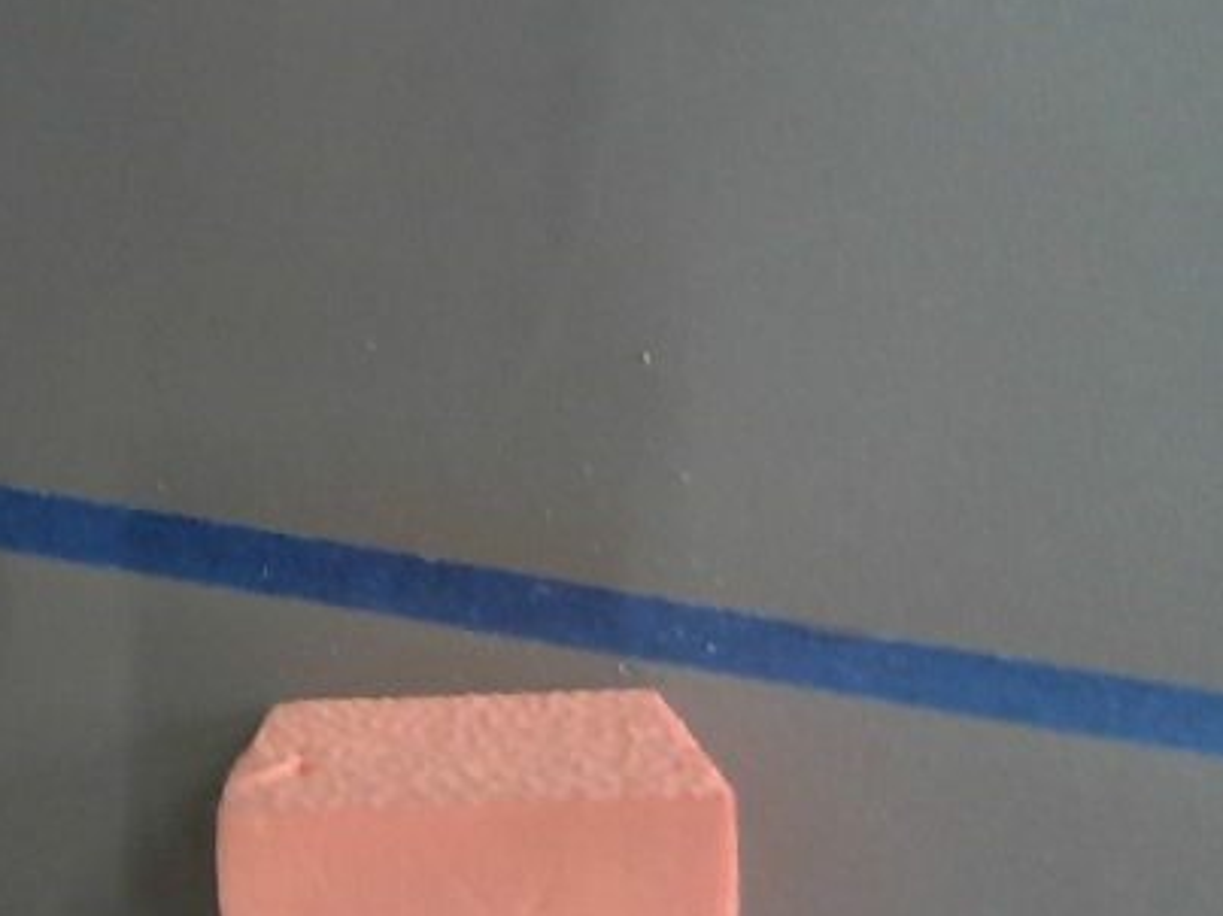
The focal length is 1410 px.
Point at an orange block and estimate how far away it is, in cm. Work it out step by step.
Pixel: (468, 868)
Edge pixels: (220, 867), (735, 867)
Span in pixels = 735 - 220 = 515 px
Physical span ~ 5.8 cm
Distance from the camera = focal length * physical span / span in pixels = 1410 * 5.8 / 515 = 15.9 cm
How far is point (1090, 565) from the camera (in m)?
0.217
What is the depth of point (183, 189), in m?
0.225
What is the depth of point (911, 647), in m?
0.217
